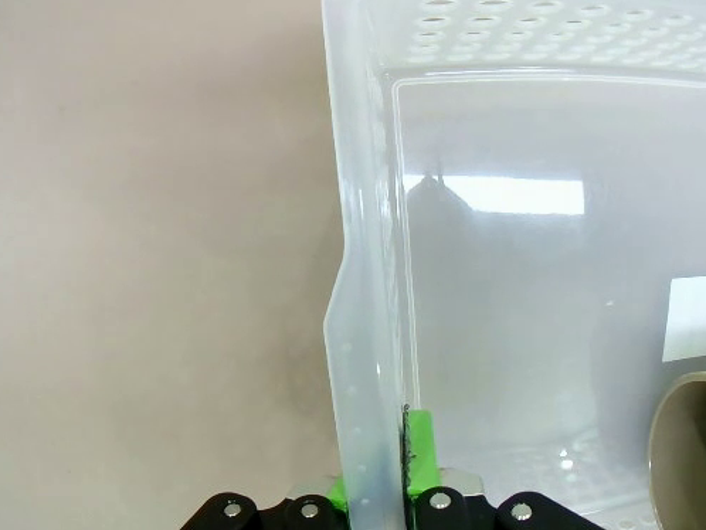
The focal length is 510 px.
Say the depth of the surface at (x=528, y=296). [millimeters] 183mm
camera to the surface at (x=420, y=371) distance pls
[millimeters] 196mm
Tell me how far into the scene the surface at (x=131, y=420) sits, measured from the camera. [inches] 8in
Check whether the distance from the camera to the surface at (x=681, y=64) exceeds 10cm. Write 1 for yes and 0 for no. 1
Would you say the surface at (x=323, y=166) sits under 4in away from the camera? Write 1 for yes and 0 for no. 0
